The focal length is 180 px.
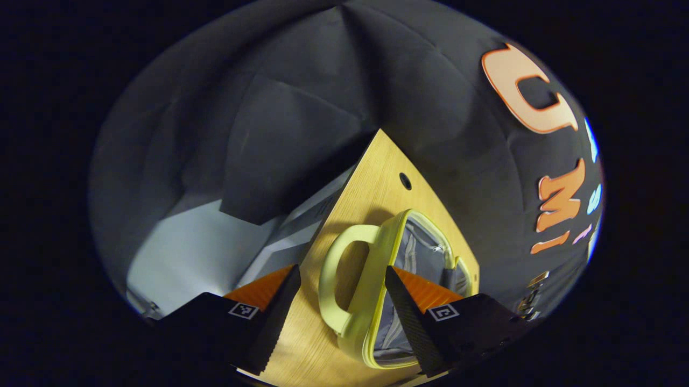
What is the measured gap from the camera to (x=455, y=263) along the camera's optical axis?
282 mm

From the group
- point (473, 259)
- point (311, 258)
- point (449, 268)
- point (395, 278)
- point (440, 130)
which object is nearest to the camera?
point (395, 278)

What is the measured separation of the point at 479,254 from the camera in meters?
0.690

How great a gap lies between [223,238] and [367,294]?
1017 millimetres

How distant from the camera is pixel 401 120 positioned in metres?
0.439

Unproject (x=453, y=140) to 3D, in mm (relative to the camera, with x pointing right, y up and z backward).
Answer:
(321, 187, -404)

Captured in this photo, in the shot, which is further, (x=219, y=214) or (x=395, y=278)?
(x=219, y=214)

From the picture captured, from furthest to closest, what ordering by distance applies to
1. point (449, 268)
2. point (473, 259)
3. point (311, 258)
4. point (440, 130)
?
point (473, 259), point (440, 130), point (449, 268), point (311, 258)

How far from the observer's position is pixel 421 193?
0.496 meters

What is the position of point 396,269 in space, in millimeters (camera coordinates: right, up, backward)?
(46, -71, -132)

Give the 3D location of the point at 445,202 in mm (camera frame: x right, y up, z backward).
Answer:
(396, -25, -583)

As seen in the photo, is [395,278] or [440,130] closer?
[395,278]

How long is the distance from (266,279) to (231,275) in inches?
38.41

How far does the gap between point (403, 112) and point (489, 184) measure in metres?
0.394

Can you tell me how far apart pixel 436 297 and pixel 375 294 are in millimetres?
72

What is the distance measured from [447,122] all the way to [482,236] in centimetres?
62.2

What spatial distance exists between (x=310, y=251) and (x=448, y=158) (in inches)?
19.59

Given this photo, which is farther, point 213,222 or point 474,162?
point 213,222

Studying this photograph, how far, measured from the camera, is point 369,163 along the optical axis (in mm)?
370

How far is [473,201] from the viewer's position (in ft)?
1.680

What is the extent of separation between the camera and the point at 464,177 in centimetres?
46.9

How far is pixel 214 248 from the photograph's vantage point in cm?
76.1

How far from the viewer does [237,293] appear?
0.263 ft
